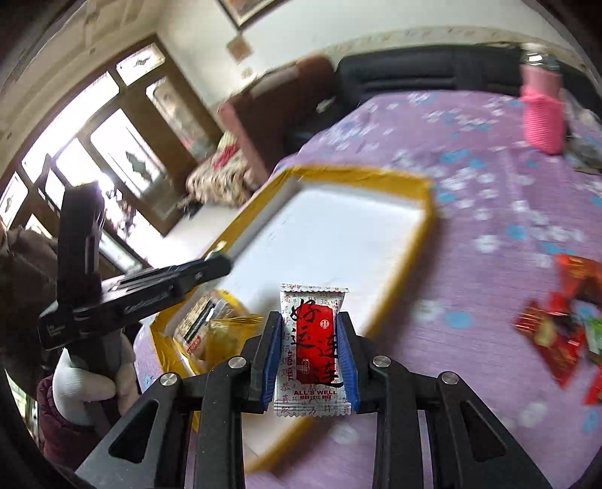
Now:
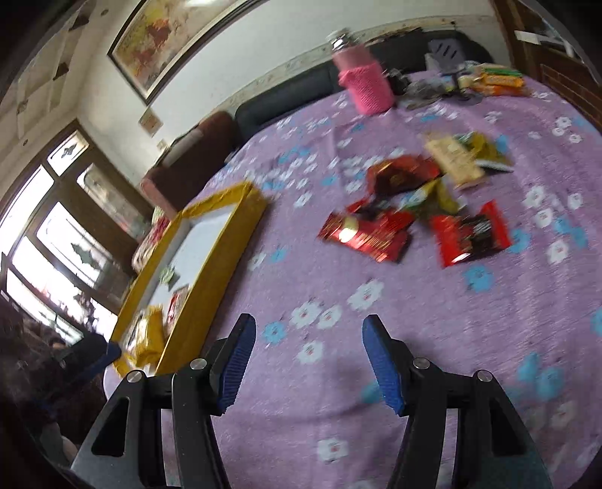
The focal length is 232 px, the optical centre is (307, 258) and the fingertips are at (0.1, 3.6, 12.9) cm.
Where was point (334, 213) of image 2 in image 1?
[536, 305]
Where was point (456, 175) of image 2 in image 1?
out of view
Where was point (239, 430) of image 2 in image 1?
out of view
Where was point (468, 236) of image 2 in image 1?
out of view
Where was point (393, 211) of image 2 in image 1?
[583, 329]
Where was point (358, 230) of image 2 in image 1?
[552, 340]
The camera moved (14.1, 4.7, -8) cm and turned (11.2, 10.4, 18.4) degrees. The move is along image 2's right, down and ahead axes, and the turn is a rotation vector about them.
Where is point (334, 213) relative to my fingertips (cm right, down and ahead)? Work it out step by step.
In image 1: (536, 305)
Lens distortion: too large to triangulate
Depth by eye ≈ 22.6 cm
Right of the camera = (x - centre x) * depth / focal length = (334 - 307) * 22.6 / 232 = 2.6 cm
Down from the camera = (y - centre y) * depth / focal length = (213 - 258) * 22.6 / 232 = -4.4 cm
From the fingertips = (right, down, depth) - fingertips = (2.6, -4.4, 22.6) - (0.1, 3.6, 12.9) = (2.5, -8.0, 9.7) cm
Between the fingers? no
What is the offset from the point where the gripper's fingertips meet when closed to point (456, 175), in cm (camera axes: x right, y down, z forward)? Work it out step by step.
In image 1: out of view, so can't triangulate
Depth by eye ≈ 17.3 cm
Right of the camera ≈ 13.9 cm
Down from the camera ≈ -7.7 cm
From the fingertips = (right, down, depth) - fingertips = (13.9, -7.7, 17.3) - (0.1, 3.6, 12.9) = (13.8, -11.3, 4.4) cm
Between the fingers? no
